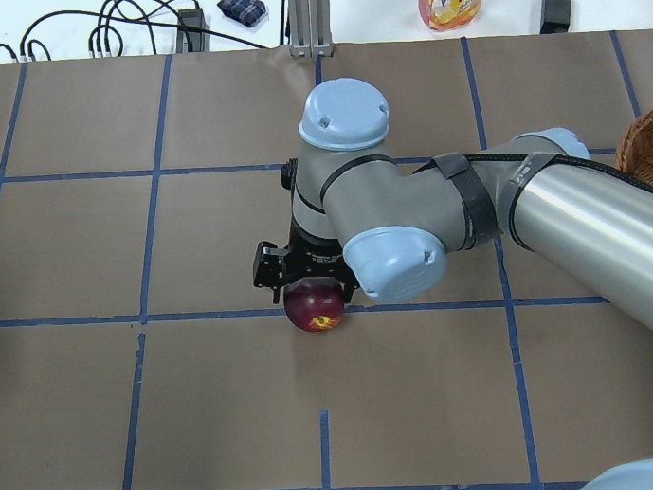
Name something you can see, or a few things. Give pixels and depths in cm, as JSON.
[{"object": "aluminium frame post", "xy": [308, 1], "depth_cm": 97.7}, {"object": "orange drink bottle", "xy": [443, 5], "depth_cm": 114.9}]
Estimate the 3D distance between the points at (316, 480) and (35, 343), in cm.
42.1
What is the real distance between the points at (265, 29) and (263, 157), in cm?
36.0
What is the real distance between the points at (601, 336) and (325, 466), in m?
0.389
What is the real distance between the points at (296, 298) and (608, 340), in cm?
40.2
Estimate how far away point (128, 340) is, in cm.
88.2
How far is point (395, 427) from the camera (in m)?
0.812
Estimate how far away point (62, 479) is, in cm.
80.8
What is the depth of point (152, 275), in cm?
92.1
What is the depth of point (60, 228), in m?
0.959
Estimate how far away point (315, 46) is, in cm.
104.8
